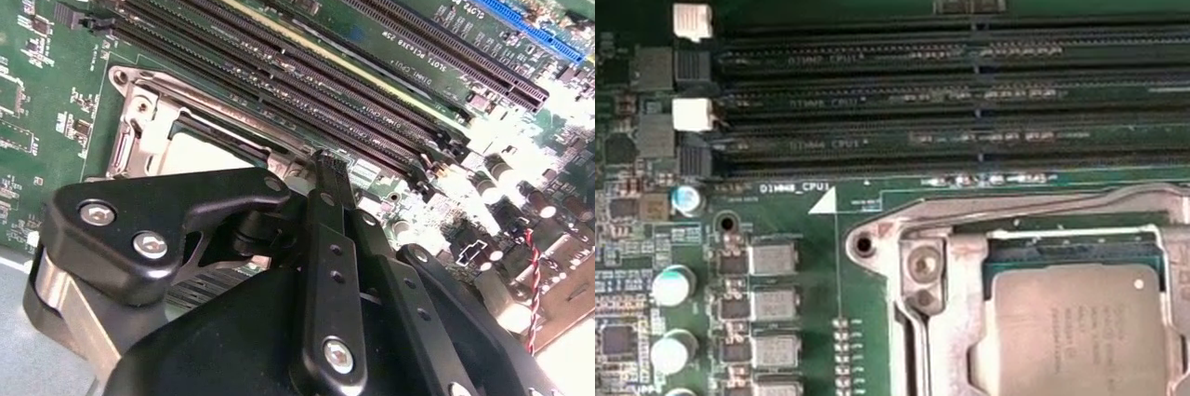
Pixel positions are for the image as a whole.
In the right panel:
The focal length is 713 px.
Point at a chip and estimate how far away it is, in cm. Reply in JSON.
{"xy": [1075, 357], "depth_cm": 16.0}
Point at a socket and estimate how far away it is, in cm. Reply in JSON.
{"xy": [954, 339], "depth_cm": 16.0}
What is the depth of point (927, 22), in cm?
16.8
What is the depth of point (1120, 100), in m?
0.168
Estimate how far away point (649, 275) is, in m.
0.166
